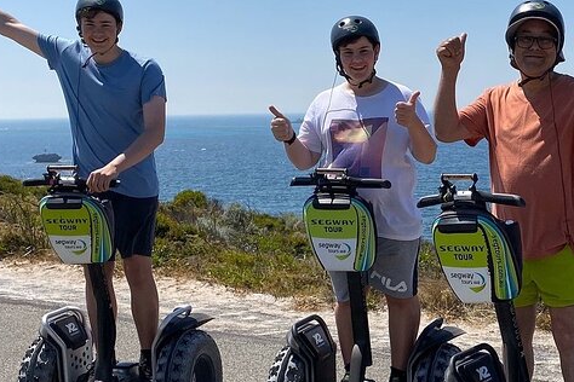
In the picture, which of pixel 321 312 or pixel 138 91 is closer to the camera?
pixel 138 91

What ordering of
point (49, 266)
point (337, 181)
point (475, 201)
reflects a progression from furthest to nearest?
point (49, 266) > point (337, 181) > point (475, 201)

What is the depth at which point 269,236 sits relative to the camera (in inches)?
665

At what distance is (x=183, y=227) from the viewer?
1448 centimetres

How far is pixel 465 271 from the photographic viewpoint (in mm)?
3607

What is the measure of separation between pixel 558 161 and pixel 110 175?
7.11 ft

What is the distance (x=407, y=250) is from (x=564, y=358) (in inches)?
39.5

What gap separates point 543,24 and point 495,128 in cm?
50

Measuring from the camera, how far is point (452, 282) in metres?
3.67

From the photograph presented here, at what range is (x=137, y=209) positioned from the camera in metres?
5.13

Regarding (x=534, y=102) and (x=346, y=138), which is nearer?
(x=534, y=102)

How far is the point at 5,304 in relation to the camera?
8476 millimetres

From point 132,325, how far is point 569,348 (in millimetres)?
4424

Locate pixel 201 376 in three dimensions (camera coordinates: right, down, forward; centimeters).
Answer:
(-48, 104, 526)

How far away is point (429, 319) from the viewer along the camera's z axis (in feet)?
25.1

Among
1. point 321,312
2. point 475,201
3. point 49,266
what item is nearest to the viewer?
point 475,201

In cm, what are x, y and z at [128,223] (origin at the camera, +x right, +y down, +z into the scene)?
(-85, 17, 512)

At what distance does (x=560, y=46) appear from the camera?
3.76m

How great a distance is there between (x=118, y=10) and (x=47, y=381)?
78.3 inches

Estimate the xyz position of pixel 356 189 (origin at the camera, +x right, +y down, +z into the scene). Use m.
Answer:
(0.34, -0.01, 4.55)

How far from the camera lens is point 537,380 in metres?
5.71

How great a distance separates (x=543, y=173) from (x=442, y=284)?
4.67 metres

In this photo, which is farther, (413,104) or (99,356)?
(99,356)
